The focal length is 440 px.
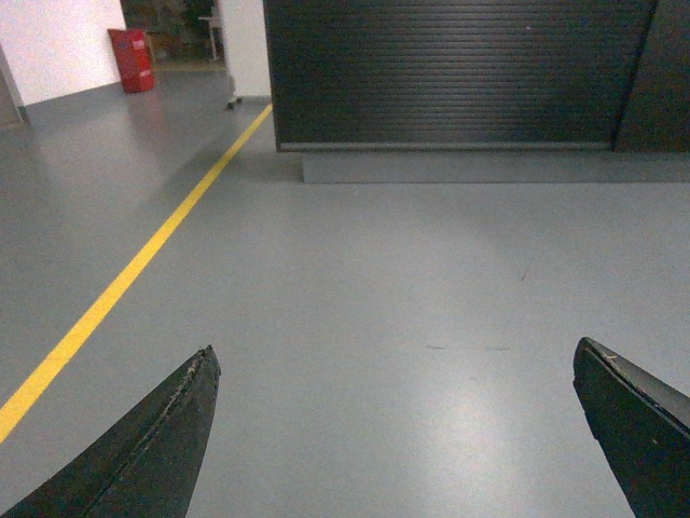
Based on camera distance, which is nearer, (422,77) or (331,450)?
(331,450)

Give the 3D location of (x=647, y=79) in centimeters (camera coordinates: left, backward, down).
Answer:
(-104.5, -155.2, -67.3)

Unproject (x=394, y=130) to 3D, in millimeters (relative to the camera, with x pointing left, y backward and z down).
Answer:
(-147, -1663, -524)

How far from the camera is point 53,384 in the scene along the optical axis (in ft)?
2.91

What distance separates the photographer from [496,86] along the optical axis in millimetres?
1578

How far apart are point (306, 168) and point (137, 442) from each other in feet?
5.88

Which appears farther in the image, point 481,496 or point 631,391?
point 481,496

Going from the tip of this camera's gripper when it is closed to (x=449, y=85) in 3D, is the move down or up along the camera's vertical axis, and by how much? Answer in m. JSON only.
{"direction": "up", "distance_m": 0.682}

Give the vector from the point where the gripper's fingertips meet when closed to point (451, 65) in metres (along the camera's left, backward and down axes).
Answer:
(-0.332, -1.446, -0.742)

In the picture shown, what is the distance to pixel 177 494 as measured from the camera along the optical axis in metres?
0.08

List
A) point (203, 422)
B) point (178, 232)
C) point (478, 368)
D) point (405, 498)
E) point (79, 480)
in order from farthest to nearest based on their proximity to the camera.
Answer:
point (178, 232) → point (478, 368) → point (405, 498) → point (203, 422) → point (79, 480)

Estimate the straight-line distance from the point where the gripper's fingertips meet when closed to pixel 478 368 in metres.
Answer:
0.87

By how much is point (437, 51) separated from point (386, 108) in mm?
259

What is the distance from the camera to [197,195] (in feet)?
5.91

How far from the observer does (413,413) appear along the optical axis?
815 millimetres

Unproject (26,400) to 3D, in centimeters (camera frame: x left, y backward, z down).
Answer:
(64.8, -85.1, 26.5)

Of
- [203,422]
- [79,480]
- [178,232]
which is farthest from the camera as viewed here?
[178,232]

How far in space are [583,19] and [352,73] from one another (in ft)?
2.64

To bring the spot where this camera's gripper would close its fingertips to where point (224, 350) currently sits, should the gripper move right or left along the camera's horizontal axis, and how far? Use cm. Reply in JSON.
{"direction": "left", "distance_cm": 30.2}

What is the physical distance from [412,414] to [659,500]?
779mm

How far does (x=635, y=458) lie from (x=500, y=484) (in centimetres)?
71.3

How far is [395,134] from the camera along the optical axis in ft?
5.48

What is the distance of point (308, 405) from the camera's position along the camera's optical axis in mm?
834

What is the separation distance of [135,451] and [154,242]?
1508 mm

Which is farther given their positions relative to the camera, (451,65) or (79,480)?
(451,65)

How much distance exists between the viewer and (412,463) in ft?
2.39

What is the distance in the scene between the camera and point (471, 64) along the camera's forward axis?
1.54 meters
